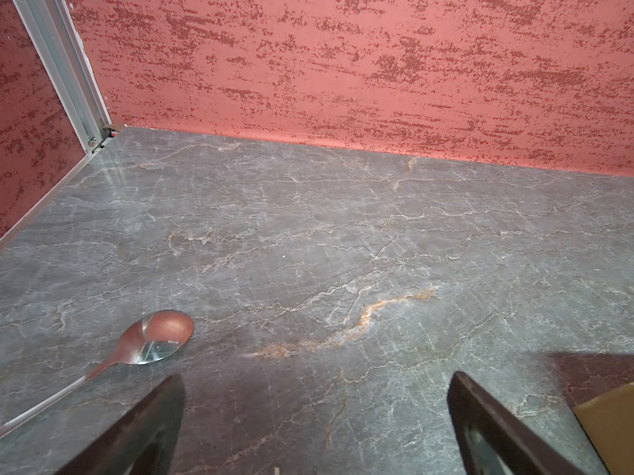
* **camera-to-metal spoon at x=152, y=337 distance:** 0.185 meters
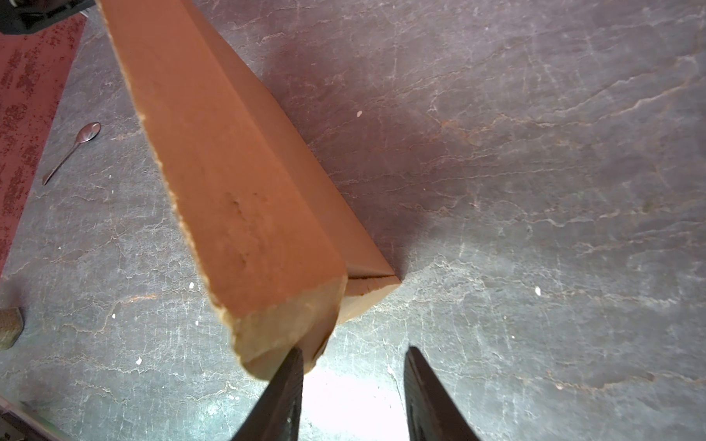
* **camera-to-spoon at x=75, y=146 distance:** 0.471 meters
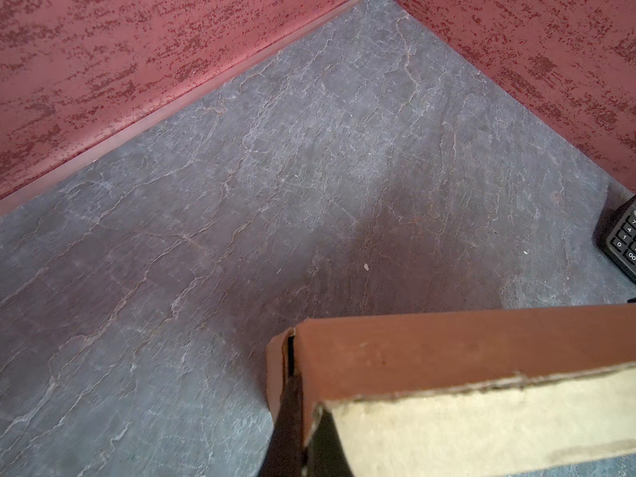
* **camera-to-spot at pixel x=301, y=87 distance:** 0.377 meters
